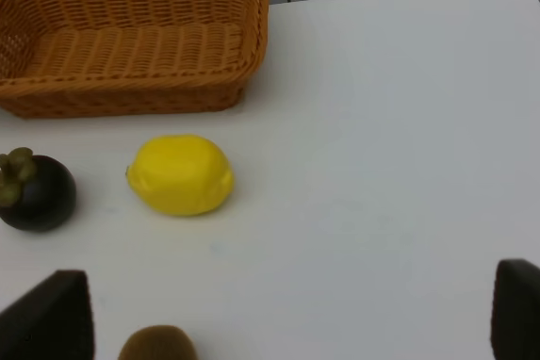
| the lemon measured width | 3.3 inches |
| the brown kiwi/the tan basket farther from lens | the tan basket |
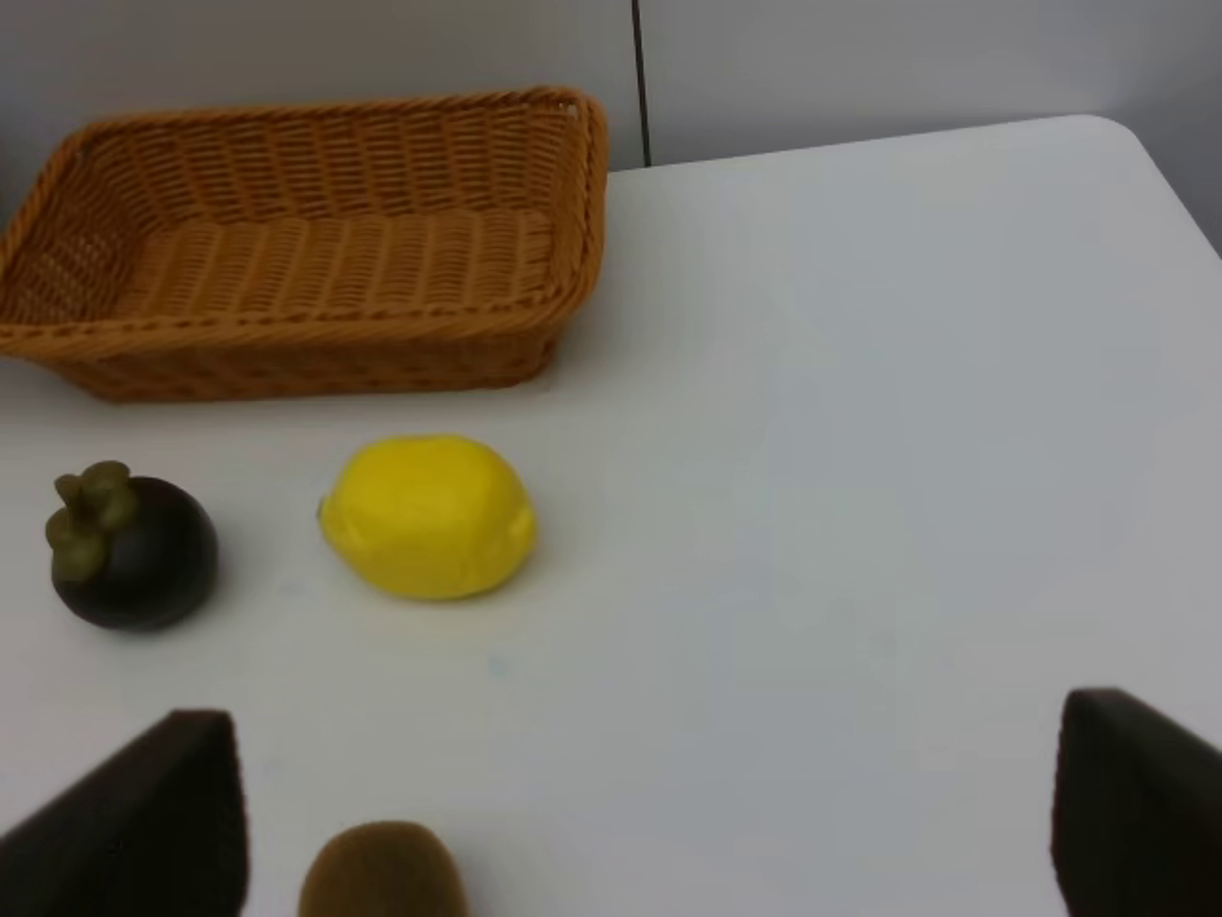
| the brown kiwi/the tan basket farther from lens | the tan basket |
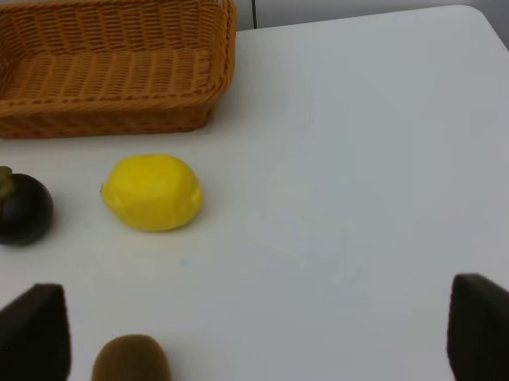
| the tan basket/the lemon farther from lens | the tan basket |
